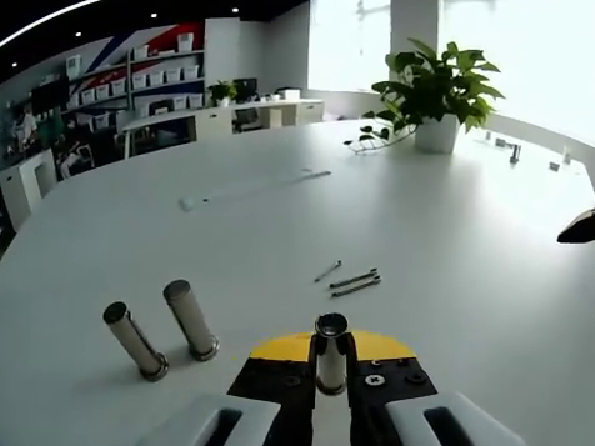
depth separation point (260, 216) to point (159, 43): 349.2cm
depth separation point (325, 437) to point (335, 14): 288.1cm
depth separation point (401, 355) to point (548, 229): 22.2cm
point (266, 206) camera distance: 40.1cm
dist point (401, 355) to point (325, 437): 9.6cm
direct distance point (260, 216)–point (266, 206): 3.2cm
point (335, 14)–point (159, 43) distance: 351.1cm
